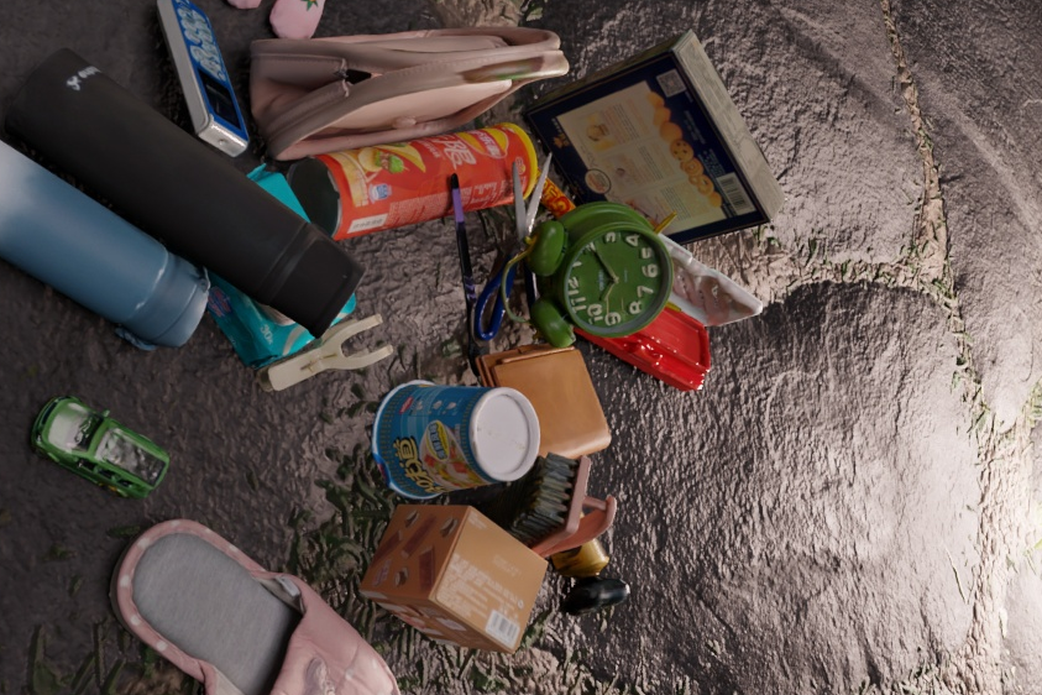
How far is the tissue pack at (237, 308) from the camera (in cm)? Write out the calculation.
Edges: (249, 173), (338, 323)
Physical span across the view ≈ 12.7 cm
Apparent span = √((338 − 249)² + (323 − 173)²) = 174 px
Focal length ≈ 1130 px
Distance = focal length × physical span ÷ apparent span = 1130 × 12.7 ÷ 174 = 82.5 cm
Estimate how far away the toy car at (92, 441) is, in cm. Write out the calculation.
Edges: (37, 415), (161, 480)
Physical span across the view ≈ 9.1 cm
Apparent span = √((161 − 37)² + (480 − 415)²) = 140 px
Distance = focal length × physical span ÷ apparent span = 1130 × 9.1 ÷ 140 = 73.5 cm
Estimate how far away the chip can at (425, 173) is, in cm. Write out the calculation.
Edges: (300, 204), (539, 155)
Physical span across the view ≈ 19.8 cm
Apparent span = √((539 − 300)² + (204 − 155)²) = 244 px
Distance = focal length × physical span ÷ apparent span = 1130 × 19.8 ÷ 244 = 91.7 cm
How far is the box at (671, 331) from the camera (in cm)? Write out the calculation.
Edges: (714, 269), (634, 366)
Physical span across the view ≈ 12.0 cm
Apparent span = √((714 − 634)² + (366 − 269)²) = 126 px
Distance = focal length × physical span ÷ apparent span = 1130 × 12.0 ÷ 126 = 107.6 cm
